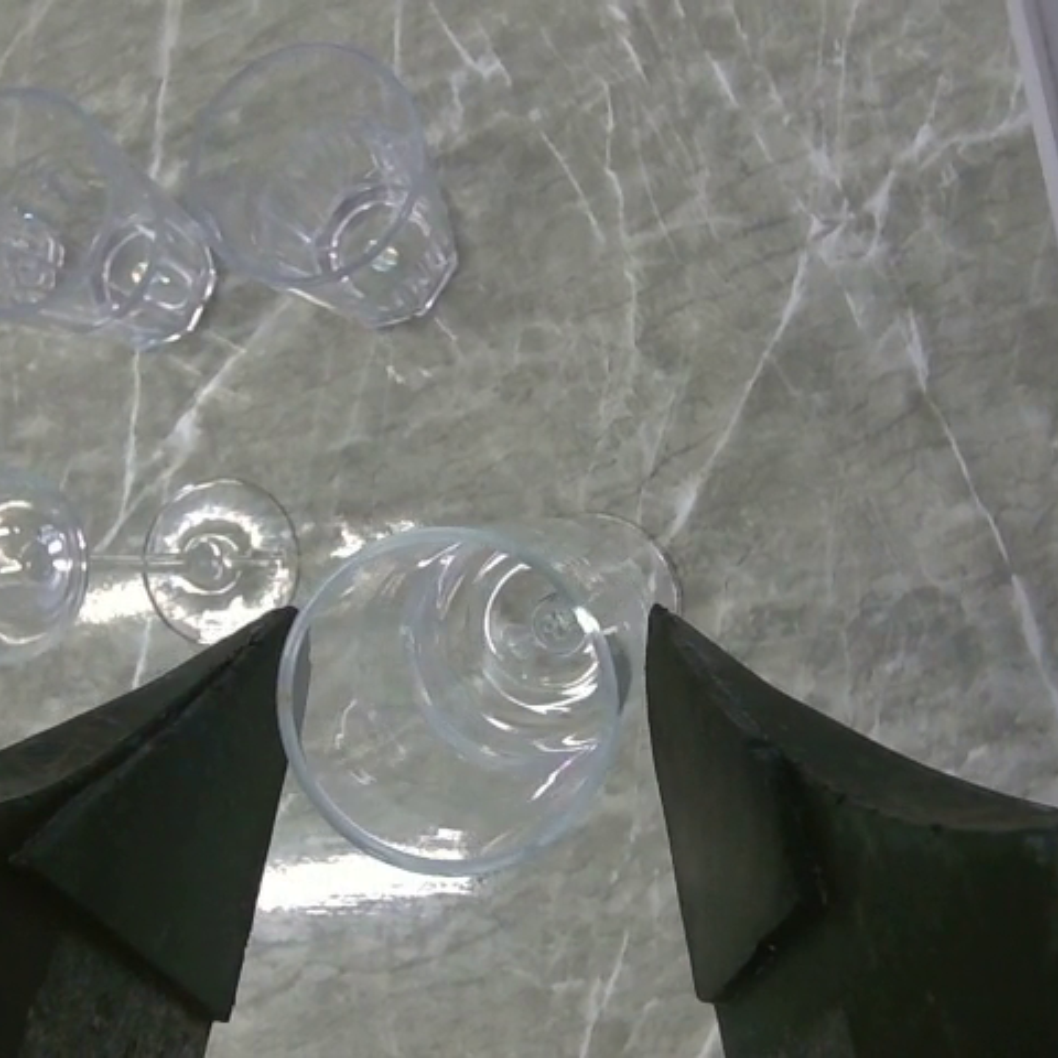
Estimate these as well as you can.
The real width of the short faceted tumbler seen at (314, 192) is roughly 0.106 metres.
